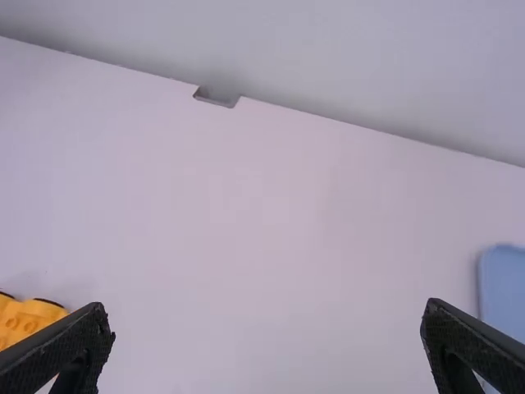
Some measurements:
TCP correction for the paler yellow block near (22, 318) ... 0.198 m to the left; 0.127 m down.
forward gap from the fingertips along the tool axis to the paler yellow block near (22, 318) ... 0.121 m.
